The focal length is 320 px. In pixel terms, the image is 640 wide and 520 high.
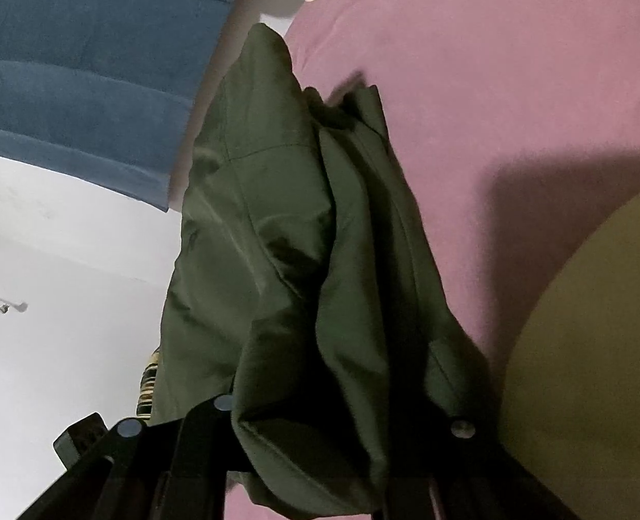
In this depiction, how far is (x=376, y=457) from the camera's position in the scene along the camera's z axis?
0.066 m

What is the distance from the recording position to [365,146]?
170 millimetres

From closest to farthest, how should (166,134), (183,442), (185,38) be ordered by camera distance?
(183,442), (185,38), (166,134)

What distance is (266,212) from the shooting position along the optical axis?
0.467 ft

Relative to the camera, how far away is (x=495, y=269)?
9.3 cm

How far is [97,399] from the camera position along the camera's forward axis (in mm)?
1012

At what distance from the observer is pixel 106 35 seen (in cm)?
49.2

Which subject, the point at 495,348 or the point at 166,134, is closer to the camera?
the point at 495,348

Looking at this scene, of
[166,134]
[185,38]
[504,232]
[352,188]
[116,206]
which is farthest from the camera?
[116,206]

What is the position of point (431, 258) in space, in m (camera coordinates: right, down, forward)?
(0.045, -0.001, 0.125)

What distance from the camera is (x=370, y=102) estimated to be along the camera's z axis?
0.613 feet

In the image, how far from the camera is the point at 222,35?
0.622 metres

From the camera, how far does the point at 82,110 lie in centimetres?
61.9

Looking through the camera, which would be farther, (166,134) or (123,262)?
(123,262)

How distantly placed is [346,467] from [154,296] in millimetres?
1584

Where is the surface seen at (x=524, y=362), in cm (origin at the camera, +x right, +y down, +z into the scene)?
(5.9, 2.9, 7.4)

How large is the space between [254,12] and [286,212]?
2.432ft

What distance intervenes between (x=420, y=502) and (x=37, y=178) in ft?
4.748

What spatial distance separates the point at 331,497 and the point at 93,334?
1526 mm

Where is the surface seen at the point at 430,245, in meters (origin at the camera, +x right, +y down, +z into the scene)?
(0.045, -0.006, 0.124)

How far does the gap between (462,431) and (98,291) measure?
64.06 inches

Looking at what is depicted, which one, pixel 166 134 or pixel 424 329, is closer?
pixel 424 329

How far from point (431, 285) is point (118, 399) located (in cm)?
144.0
